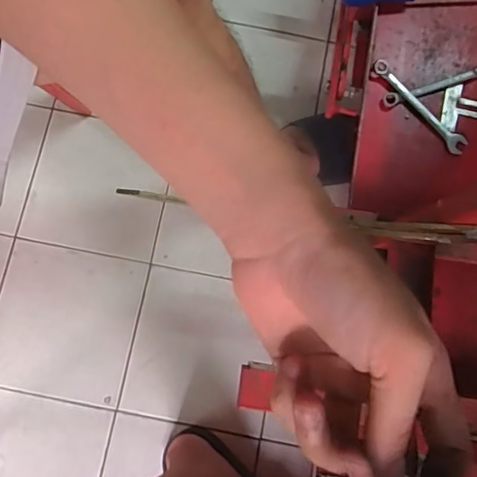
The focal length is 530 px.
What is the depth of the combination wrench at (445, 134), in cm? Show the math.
Edges: (374, 63), (462, 151)
Physical span across the line of sight ≈ 15.0 cm
Apparent span = √((462 − 374)² + (151 − 63)²) = 124 px
Distance = focal length × physical span ÷ apparent span = 530 × 15.0 ÷ 124 = 64.1 cm
